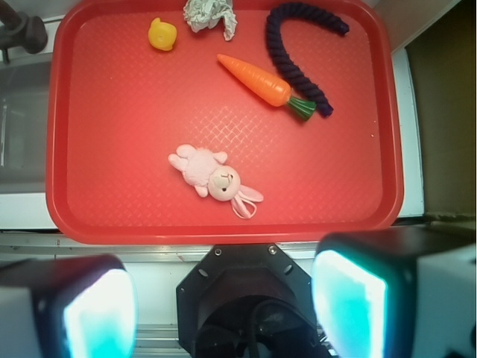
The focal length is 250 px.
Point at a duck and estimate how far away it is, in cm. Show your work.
Position in the image: (162, 35)
Endpoints: (148, 29), (175, 40)
Size in the image = √((175 − 148)² + (40 − 29)²) = 29 px
True size ≈ 3.3 cm
Depth = focal length × true size / size in the image = 250 × 3.3 / 29 = 28.4 cm
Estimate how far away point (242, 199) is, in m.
0.27
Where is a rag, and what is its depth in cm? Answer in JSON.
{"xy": [209, 15], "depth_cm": 26.1}
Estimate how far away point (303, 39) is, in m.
0.30
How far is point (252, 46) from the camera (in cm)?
29.4
